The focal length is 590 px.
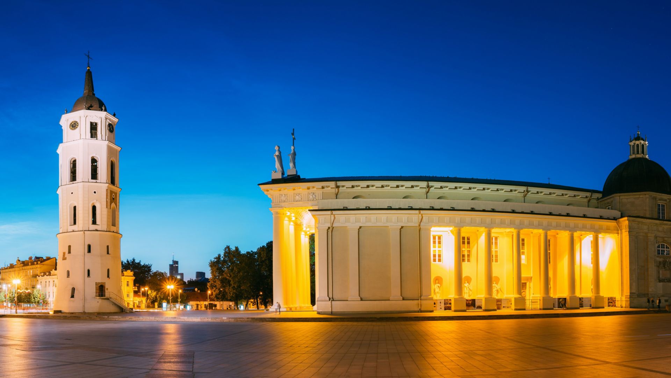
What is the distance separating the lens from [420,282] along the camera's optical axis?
158ft

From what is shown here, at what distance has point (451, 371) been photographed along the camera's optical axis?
659 inches

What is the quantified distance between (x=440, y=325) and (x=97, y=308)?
149ft

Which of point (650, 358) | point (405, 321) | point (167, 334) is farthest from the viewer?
point (405, 321)

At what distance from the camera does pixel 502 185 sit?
55594 millimetres

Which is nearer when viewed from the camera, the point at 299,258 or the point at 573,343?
the point at 573,343

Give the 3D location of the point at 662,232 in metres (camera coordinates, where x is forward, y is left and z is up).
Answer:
(57.84, -31.82, -4.26)

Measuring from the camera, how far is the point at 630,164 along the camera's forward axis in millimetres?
59375

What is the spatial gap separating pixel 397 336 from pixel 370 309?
19.7 metres

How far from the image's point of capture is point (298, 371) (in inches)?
666

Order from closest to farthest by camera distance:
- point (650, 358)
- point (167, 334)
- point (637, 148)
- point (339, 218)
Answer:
point (650, 358) < point (167, 334) < point (339, 218) < point (637, 148)

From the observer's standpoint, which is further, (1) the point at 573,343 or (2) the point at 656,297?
(2) the point at 656,297

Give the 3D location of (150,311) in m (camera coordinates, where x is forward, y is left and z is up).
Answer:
(69.69, 21.63, -14.35)

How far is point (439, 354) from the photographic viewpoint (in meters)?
20.5

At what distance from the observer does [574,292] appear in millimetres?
53656

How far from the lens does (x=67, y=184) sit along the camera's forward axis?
226 ft

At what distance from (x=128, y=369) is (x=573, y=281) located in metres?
45.5

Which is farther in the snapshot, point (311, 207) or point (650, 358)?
point (311, 207)

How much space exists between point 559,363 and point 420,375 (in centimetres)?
507

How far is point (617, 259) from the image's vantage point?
56.7 meters

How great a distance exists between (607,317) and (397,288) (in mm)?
15314

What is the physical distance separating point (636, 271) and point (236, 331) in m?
41.0

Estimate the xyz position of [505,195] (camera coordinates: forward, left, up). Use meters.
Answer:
(55.97, -15.99, -0.61)
